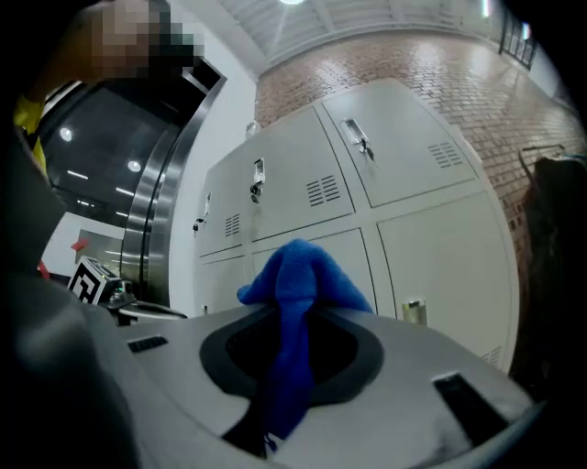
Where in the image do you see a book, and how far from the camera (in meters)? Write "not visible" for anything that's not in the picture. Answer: not visible
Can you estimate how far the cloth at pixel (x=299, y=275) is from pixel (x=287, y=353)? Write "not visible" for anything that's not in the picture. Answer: Roughly 0.06 metres
